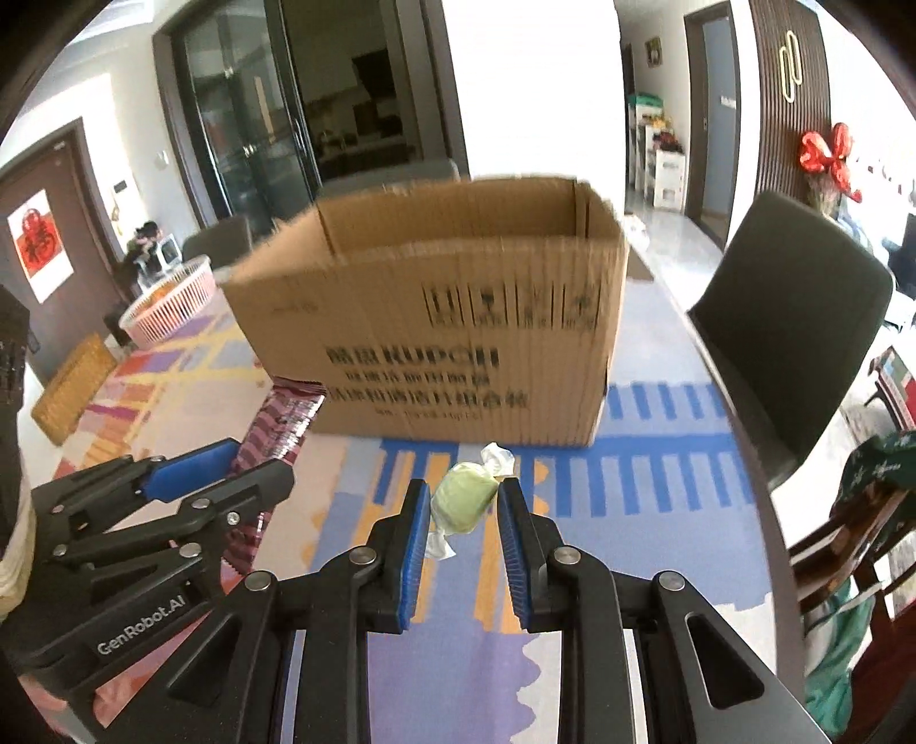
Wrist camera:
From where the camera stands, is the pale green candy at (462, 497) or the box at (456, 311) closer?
pale green candy
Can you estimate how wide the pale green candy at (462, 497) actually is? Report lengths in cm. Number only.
1.9
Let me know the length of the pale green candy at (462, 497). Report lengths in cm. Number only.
2.7
